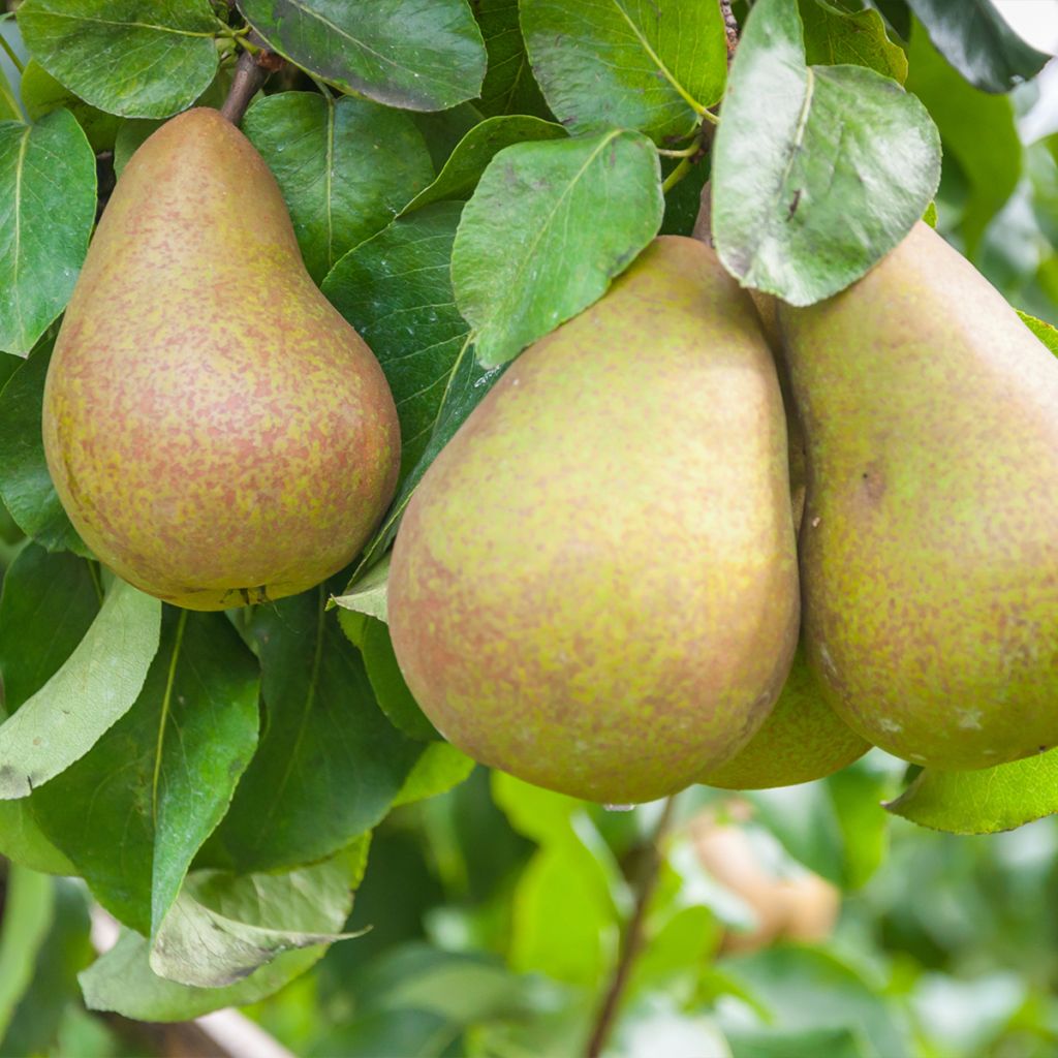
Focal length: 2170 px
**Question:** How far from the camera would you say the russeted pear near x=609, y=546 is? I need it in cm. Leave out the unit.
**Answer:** 34.1

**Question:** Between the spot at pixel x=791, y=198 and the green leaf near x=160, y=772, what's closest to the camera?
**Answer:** spot at pixel x=791, y=198

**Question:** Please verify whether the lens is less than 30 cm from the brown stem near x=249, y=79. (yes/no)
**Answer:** No

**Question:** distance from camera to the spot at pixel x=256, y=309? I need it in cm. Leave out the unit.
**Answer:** 38.3

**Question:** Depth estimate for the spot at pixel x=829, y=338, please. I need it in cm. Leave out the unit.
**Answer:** 37.1

